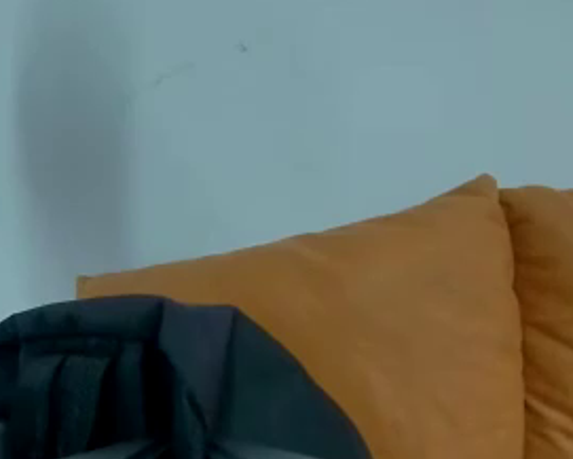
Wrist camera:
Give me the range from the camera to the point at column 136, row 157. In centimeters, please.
43.3 centimetres

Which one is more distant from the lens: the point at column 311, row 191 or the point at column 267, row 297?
the point at column 311, row 191

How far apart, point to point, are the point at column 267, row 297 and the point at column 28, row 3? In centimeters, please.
58.8 centimetres

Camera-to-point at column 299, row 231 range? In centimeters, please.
42.1 centimetres

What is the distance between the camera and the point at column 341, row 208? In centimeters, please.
40.2 centimetres

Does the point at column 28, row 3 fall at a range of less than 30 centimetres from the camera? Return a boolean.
false

